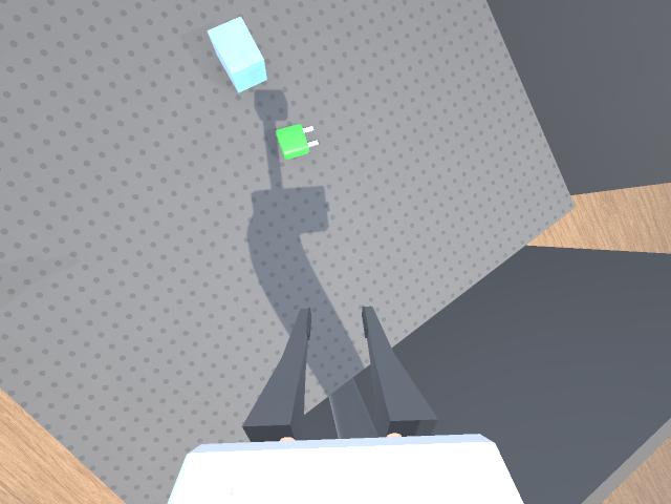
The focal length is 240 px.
**I need to know which is nearer the camera, point (236, 320) or the block at pixel (238, 54). Tell me briefly.**
Going with the block at pixel (238, 54).

**which one is more distant the charger at pixel (295, 141) or point (619, 284)
Answer in a sentence.**
It would be point (619, 284).

**Can you measure the block at pixel (238, 54) to the charger at pixel (295, 141)? Tell me briefly.**
Best guess: 12.6 cm.

**What's the camera depth reading for point (323, 72)? Tell me briefly.**
Somewhere near 38.3 cm.

**delta depth point (473, 257) vs point (233, 63)? Answer in a sentence.**
It's 14.6 cm deeper.

**camera to point (609, 306) distance pls
Tell me briefly.**
Maybe 40.4 cm.

**Please report the distance between the lens and point (331, 362). Answer in a sentence.**
The camera is 42.7 cm from point (331, 362).

